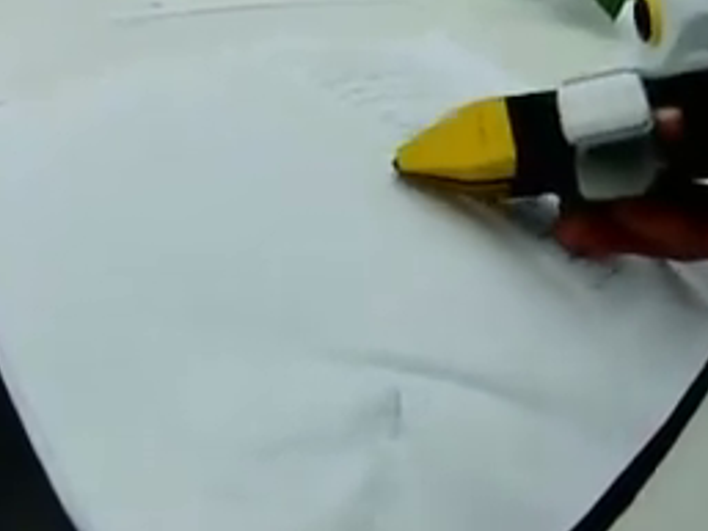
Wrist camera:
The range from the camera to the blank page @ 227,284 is 185 mm.
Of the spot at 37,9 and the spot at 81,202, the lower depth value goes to the spot at 81,202.
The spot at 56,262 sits 180 mm from the camera.
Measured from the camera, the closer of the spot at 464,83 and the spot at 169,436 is the spot at 169,436.
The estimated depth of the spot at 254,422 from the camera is 148 mm.
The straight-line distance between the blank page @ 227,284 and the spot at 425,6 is 488 mm.
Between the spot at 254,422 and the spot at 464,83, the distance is 290 mm.
